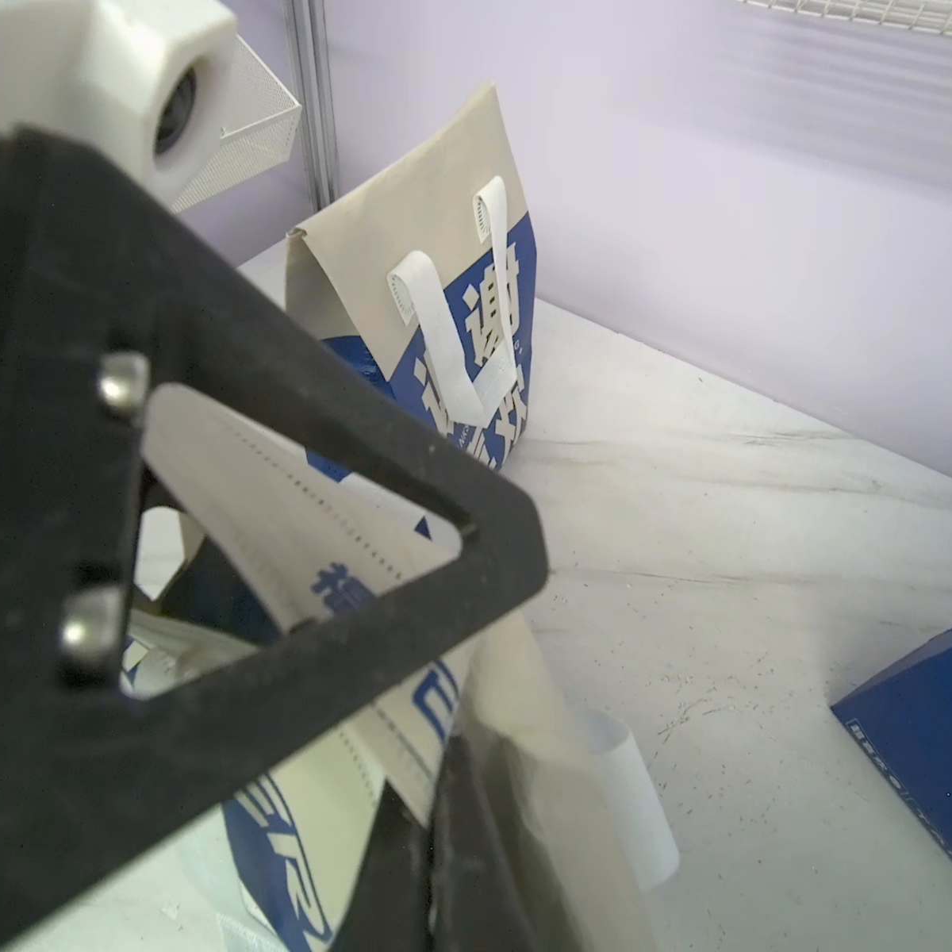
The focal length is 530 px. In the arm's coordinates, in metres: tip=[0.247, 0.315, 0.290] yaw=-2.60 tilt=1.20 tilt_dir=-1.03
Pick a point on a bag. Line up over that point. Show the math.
Bag: at (401, 292)
Where the gripper would land: (430, 769)
Gap right in the picture ≈ -0.015 m
Gap up in the picture ≈ 0.231 m
Picture right, in the arm's axes = (cos(yaw), sin(yaw)) = (cos(-2.60), sin(-2.60)) = (-0.857, -0.516)
Picture up, in the arm's axes = (-sin(yaw), cos(yaw)) = (0.516, -0.857)
Move = gap right × picture right + gap up × picture up = -0.015 × (-0.857, -0.516) + 0.231 × (0.516, -0.857) = (0.132, -0.190) m
New position = tip + move = (0.247, 0.315) + (0.132, -0.190) = (0.379, 0.125) m
Length of the move = √(0.132² + (-0.190)²) = 0.231 m
Lined up to begin with (within 0.02 m)? 0.231 ≥ 0.02, so no
